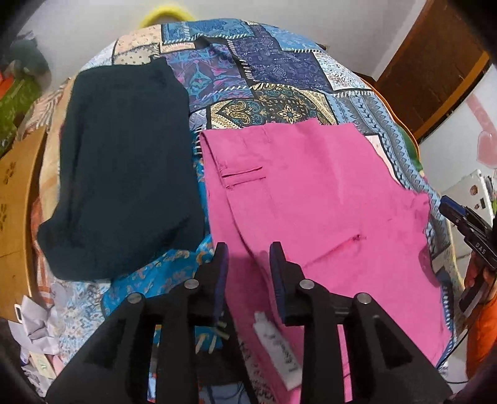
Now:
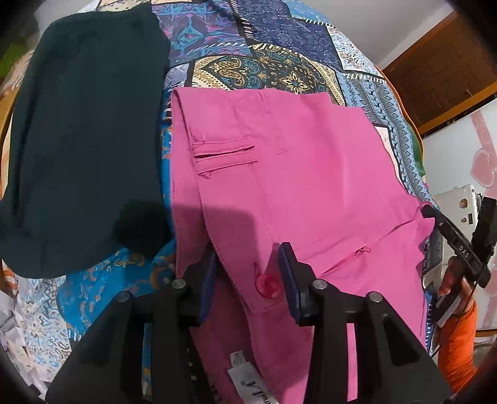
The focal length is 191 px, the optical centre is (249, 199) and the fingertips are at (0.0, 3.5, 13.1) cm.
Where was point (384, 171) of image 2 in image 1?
[377, 173]
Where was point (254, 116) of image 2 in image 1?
[260, 146]
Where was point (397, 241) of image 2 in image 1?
[395, 229]
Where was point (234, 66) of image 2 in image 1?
[240, 108]
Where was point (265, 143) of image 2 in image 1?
[270, 164]
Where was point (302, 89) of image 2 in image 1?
[296, 118]
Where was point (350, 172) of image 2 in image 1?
[343, 178]
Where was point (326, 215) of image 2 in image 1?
[323, 212]
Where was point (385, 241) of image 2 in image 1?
[381, 229]
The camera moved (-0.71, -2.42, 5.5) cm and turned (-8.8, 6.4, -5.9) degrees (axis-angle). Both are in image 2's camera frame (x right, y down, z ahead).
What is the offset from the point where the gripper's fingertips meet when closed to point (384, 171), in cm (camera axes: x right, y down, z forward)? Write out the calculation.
Match in image 1: (377, 173)
Lens distortion: large, but it has little effect on this depth
Corrected for the turn = (377, 173) rotated by (8.8, -6.4, 5.9) degrees = (354, 157)
Disparity in x = 354 - 384 = -30 px
Pixels from centre = 354 - 249 = 105 px
Depth = (focal length × move right - pixels from centre × move ahead) / disparity = (191 × (-0.71) - 105 × 5.5) / (-30) = (-135.61 - 577.5) / (-30) = -713.11 / (-30) = 23.8 cm
Right of the camera ≈ 20.7 cm
Down from the camera ≈ -4.3 cm
From the fingertips = (right, down, depth) - fingertips = (20.7, -4.3, 23.8) - (0.0, 3.5, 13.1) = (20.7, -7.8, 10.7) cm
Between the fingers? no
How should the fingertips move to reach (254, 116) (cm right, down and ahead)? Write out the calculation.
Match in image 1: (260, 146)
Lens distortion: small
Corrected for the turn = (260, 146) rotated by (8.8, -6.4, 5.9) degrees = (246, 113)
Disparity in x = 246 - 254 = -8 px, too small to triangulate
Depth ≈ 15.1 cm
Right of the camera ≈ 0.4 cm
Down from the camera ≈ -7.0 cm
From the fingertips = (right, down, depth) - fingertips = (0.4, -7.0, 15.1) - (0.0, 3.5, 13.1) = (0.4, -10.5, 2.0) cm
Between the fingers? no
